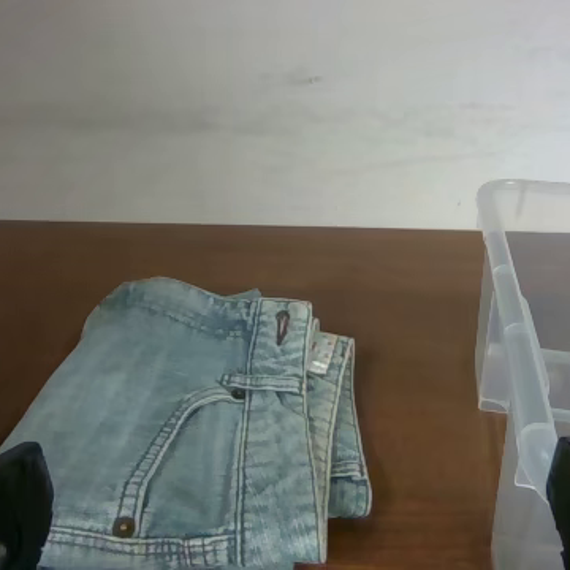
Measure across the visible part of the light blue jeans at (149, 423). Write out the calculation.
Actual size ≈ 19.6 cm
Opposite edges: (17, 425), (355, 420)
Size in the image = √((355 − 17)² + (425 − 420)²) = 338 px
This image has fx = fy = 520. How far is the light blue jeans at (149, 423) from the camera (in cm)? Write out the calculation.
Distance = focal length × actual size / size in the image = 520 × 19.6 / 338 = 30.2 cm
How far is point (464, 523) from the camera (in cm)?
28.0
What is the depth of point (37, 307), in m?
0.476
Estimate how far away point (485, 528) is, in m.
0.276
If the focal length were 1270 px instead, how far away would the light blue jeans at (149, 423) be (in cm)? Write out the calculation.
Distance = focal length × actual size / size in the image = 1270 × 19.6 / 338 = 73.6 cm
